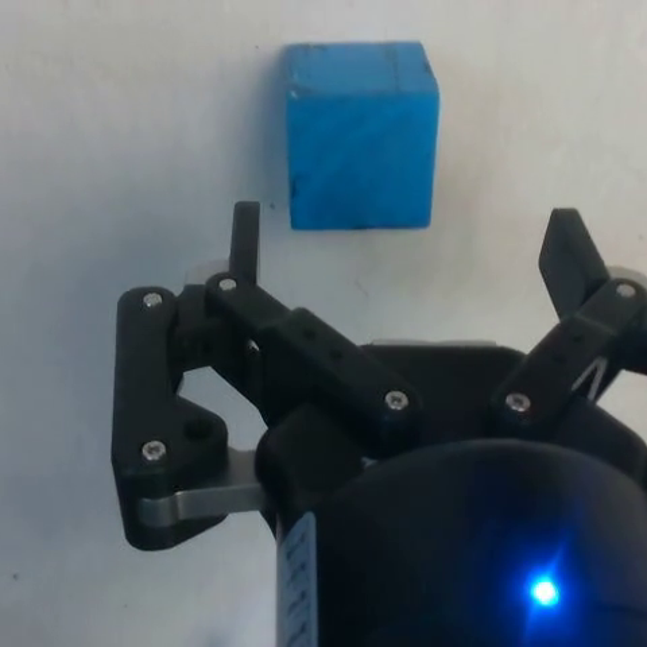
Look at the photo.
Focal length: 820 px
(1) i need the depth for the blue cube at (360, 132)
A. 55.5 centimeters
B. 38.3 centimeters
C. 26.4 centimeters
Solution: C
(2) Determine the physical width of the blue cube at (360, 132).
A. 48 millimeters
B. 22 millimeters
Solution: A
